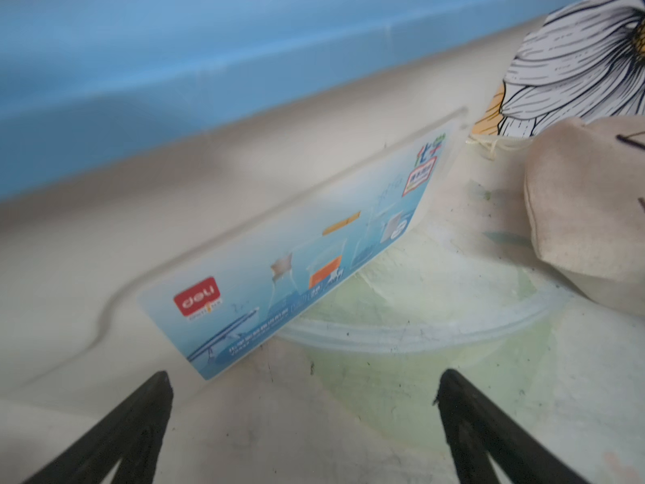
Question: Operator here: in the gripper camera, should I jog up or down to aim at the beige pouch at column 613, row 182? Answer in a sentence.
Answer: From the wrist cam's viewpoint, getting the tool on the beige pouch at column 613, row 182 means going up.

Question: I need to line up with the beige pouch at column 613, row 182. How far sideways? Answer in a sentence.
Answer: The TCP must translate sideways to align with the beige pouch at column 613, row 182, by 8.5 inches right.

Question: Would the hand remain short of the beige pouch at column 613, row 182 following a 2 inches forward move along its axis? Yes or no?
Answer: yes

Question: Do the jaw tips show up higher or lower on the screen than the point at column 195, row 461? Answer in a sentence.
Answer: In the image, the jaw tips appear higher than the point at column 195, row 461.

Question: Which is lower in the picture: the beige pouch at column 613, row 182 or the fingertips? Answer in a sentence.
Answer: The fingertips are lower in the picture.

